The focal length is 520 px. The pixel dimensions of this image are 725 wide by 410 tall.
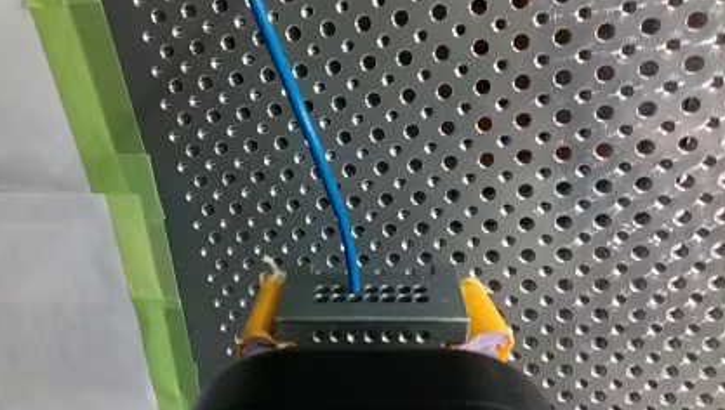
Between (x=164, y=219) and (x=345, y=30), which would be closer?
(x=345, y=30)

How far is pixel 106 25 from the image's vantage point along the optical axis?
318 mm

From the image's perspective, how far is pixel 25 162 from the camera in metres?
0.368

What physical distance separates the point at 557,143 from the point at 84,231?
0.324 meters

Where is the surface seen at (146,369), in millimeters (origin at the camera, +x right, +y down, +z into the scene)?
(-171, 130, 414)

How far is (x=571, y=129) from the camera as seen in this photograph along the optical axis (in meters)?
0.280

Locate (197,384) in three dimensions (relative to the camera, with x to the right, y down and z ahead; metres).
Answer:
(-0.128, 0.140, 0.405)

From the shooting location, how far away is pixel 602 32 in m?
0.262

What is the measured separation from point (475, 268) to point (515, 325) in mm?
47

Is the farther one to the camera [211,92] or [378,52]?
[211,92]

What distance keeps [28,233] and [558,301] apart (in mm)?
379

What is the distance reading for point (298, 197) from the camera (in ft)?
1.080

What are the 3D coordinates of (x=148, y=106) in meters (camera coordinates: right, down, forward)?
(-0.133, -0.061, 0.330)

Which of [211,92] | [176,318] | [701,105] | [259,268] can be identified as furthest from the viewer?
[176,318]

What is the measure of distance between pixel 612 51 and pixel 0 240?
43.9 centimetres

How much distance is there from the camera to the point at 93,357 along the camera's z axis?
0.428 m

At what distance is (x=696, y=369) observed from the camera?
311mm

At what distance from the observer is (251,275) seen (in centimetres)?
35.8

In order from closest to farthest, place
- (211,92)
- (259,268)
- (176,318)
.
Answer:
(211,92), (259,268), (176,318)

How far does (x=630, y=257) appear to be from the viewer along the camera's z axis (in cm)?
29.7

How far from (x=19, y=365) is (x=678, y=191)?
1.737ft

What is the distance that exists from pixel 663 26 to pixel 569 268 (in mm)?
136

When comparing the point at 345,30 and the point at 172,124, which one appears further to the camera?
the point at 172,124
